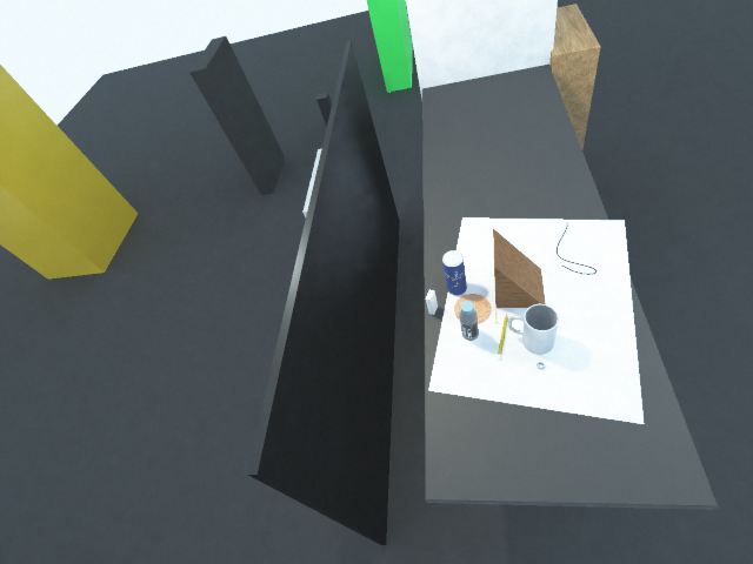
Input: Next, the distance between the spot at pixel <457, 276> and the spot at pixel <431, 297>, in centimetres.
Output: 9
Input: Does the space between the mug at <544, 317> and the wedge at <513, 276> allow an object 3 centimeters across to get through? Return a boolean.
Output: True
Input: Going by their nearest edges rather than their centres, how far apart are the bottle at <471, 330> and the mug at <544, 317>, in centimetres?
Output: 7
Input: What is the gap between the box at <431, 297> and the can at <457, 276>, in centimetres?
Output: 5
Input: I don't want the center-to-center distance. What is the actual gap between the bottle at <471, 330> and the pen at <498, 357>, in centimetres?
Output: 5
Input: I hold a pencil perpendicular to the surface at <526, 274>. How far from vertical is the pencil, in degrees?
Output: 54
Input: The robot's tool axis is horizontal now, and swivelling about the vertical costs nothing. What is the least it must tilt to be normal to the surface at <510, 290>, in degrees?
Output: 0
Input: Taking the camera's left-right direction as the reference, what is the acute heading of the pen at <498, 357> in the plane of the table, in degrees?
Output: 71
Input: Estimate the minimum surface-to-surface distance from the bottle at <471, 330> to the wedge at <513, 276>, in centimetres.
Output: 8
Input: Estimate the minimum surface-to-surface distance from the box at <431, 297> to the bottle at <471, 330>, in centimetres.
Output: 9
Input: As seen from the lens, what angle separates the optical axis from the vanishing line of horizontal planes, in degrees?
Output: 50
